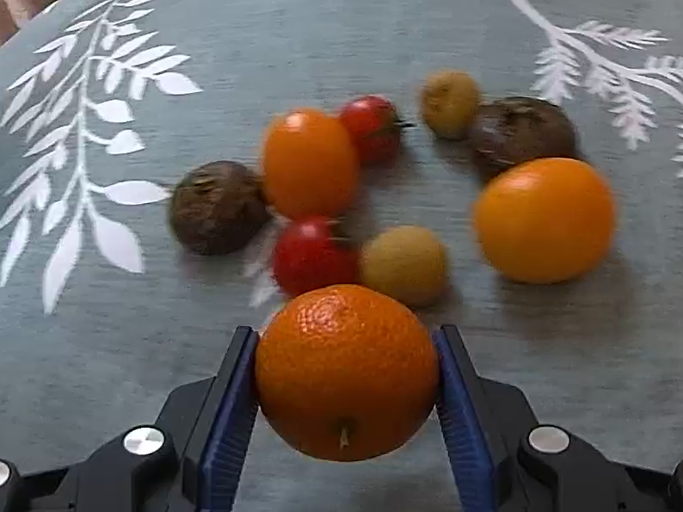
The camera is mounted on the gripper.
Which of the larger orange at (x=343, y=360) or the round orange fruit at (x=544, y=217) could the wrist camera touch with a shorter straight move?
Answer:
the larger orange
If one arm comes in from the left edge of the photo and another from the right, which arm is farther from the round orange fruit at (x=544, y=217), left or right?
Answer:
left
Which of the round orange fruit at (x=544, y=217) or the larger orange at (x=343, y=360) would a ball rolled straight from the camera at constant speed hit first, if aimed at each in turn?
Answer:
the larger orange
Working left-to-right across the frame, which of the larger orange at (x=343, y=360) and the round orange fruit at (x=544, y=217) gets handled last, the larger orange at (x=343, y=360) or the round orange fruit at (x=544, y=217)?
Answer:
the round orange fruit
